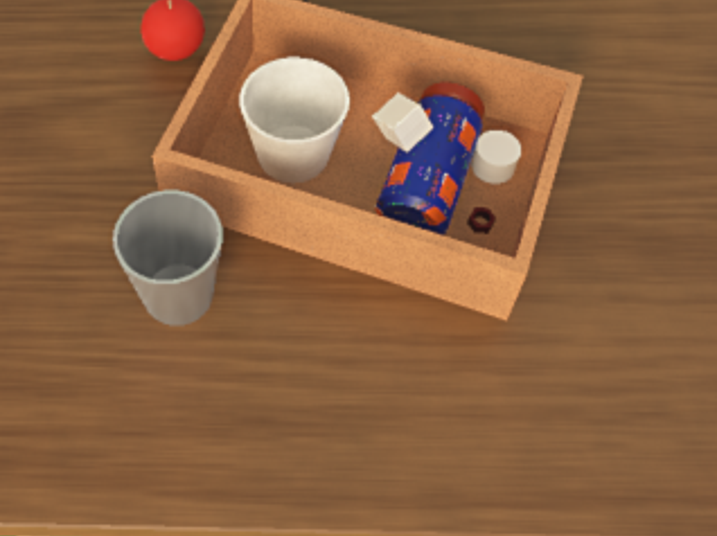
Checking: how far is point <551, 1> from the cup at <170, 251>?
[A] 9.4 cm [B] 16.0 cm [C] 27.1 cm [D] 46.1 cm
[D] 46.1 cm
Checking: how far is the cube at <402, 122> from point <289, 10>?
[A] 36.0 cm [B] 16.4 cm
[B] 16.4 cm
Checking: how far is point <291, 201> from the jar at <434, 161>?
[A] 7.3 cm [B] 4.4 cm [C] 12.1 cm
[C] 12.1 cm
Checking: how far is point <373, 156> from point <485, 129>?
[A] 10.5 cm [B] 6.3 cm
[A] 10.5 cm
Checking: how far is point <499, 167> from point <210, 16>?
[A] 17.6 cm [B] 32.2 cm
[B] 32.2 cm
